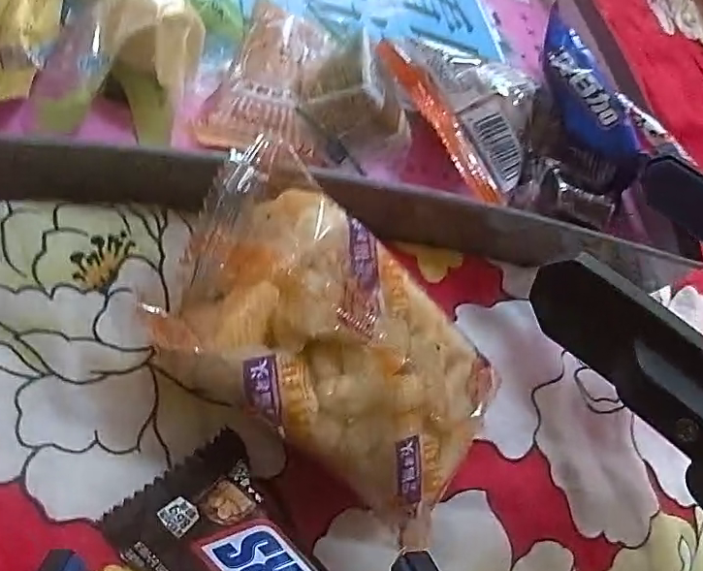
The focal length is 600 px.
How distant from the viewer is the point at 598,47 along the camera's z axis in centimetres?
28.9

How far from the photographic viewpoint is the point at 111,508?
122 mm

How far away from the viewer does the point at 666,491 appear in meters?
0.20

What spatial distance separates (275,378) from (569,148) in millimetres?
154

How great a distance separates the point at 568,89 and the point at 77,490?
0.21 meters

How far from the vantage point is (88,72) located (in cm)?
14.4

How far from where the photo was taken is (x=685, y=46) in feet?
1.50

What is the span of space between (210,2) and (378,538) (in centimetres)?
16.8

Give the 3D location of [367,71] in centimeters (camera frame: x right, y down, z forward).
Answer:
(0.6, -5.9, 15.7)

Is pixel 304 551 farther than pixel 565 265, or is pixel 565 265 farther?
pixel 304 551

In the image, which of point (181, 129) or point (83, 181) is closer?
point (83, 181)

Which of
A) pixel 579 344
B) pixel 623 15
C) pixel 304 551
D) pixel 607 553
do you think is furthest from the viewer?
pixel 623 15

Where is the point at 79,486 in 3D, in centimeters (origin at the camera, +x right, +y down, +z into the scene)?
(-6.2, 4.5, 12.1)

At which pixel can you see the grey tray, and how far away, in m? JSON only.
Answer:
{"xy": [24, 169], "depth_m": 0.123}

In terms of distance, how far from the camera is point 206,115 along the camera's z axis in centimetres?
15.8

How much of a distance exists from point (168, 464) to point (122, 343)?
3.2cm

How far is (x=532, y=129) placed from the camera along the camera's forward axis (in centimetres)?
20.2

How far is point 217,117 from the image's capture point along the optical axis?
0.518 ft
